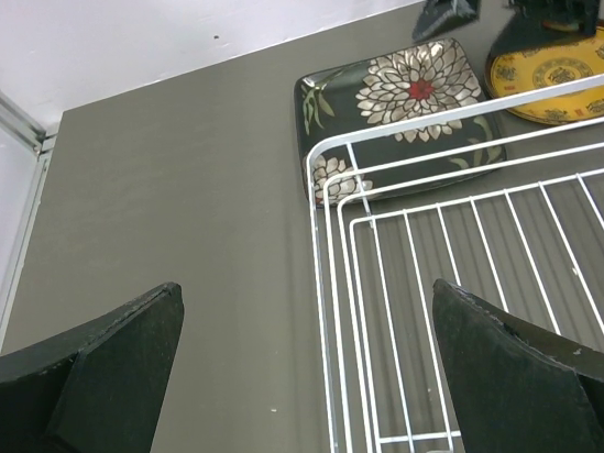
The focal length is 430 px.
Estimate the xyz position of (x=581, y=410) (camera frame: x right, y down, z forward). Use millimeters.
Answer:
(44, 29, 67)

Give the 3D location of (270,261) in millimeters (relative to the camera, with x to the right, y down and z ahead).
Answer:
(-32, 35, 434)

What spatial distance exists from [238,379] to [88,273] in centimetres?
23.6

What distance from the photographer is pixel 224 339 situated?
0.406 meters

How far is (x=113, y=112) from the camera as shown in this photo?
0.635 m

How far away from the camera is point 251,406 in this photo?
36.7 centimetres

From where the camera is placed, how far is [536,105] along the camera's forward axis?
43.3cm

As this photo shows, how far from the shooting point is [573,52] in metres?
0.454

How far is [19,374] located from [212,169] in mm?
462

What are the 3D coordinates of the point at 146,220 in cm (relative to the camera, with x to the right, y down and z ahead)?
(-18.4, -0.7, 51.0)

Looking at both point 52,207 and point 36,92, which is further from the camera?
point 36,92

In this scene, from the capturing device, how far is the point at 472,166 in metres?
0.413

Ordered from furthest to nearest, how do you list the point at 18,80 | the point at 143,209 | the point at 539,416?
1. the point at 18,80
2. the point at 143,209
3. the point at 539,416

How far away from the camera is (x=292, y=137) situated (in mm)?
509

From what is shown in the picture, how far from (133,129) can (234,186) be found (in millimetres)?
210

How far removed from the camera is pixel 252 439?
35.4 centimetres

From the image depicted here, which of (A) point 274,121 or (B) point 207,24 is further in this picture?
(B) point 207,24

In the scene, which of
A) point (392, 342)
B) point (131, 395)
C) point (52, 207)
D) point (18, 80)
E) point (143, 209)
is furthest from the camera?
point (18, 80)

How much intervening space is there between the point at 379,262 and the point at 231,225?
16.7 cm

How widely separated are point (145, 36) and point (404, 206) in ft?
1.389

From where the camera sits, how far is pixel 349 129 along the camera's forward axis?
0.485 metres

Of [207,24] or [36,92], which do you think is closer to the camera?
[207,24]

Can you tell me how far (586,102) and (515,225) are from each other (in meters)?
0.155
